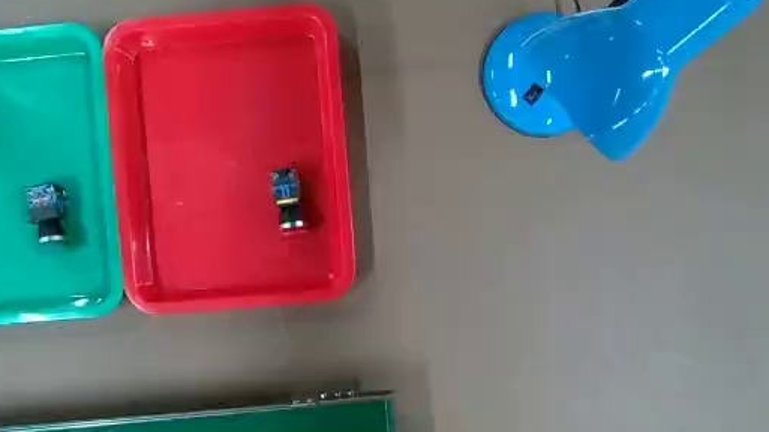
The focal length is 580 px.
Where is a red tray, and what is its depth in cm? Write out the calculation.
Pixel: (224, 99)
Opposite edges: (218, 12), (243, 307)
Apparent size = √((243 - 218)² + (307 - 12)²) = 296 px
Physical size ≈ 32.8 cm
Distance from the camera = focal length · physical size / apparent size = 580 · 32.8 / 296 = 64.3 cm
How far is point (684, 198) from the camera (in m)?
0.671
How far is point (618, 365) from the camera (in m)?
0.680
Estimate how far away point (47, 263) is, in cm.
68.6
